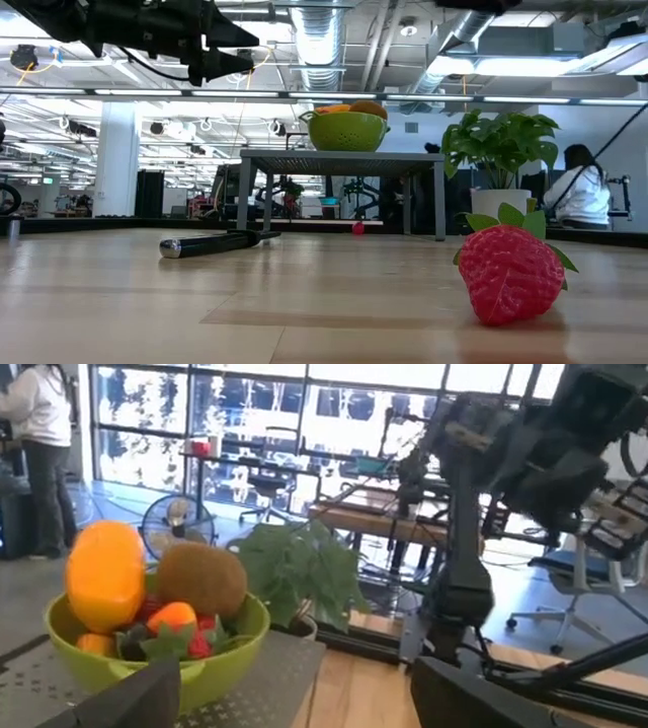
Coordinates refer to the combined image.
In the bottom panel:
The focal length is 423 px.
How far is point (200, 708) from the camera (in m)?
0.319
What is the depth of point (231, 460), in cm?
414.2
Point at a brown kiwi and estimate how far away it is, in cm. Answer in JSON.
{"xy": [200, 577], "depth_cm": 30.7}
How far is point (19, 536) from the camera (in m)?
3.227
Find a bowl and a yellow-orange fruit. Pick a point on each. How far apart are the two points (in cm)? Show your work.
Bowl: pixel (159, 645), depth: about 24.3 cm
Yellow-orange fruit: pixel (107, 576), depth: about 26.8 cm
Gap in the image plane: about 5.7 cm
Depth gap = 26.8 - 24.3 = 2.5 cm
Straight-line distance = sqrt(gap in the image plane^2 + depth gap^2) = sqrt(5.7^2 + 2.5^2) = 6.2 cm
